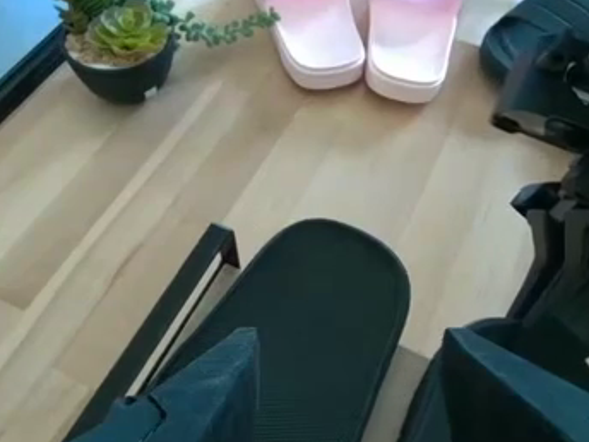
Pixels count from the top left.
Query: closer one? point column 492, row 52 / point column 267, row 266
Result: Point column 267, row 266
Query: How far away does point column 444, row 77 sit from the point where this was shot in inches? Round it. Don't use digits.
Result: Twenty-two inches
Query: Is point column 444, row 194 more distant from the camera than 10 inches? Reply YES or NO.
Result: YES
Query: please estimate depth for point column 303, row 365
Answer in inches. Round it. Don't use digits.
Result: Nine inches
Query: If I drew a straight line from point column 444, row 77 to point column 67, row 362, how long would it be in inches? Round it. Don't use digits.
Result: Seventeen inches
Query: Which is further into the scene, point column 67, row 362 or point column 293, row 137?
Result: Point column 293, row 137
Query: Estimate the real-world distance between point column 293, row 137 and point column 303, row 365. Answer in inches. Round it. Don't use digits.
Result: Thirteen inches
